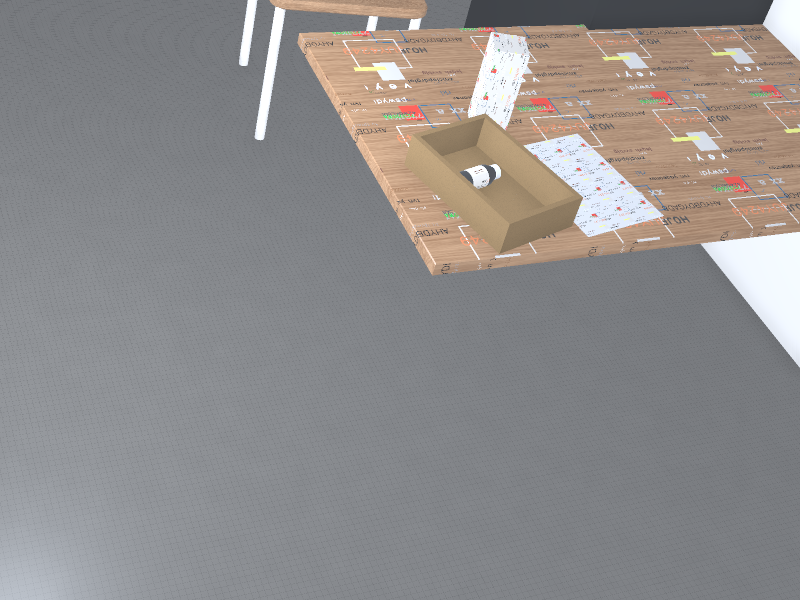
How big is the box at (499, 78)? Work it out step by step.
Real size ~ 17.6 cm
Edges: (489, 116), (513, 35)
Size in pixels = sqrt((513 - 489)**2 + (116 - 35)**2) = 84 px
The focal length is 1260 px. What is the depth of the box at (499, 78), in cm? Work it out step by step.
Distance = focal length * real size / size in pixels = 1260 * 17.6 / 84 = 264.0 cm
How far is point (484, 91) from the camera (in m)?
2.62
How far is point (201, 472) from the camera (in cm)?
270.9
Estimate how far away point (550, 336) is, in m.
3.27
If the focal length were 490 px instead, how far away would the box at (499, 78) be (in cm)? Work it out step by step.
Distance = focal length * real size / size in pixels = 490 * 17.6 / 84 = 102.7 cm
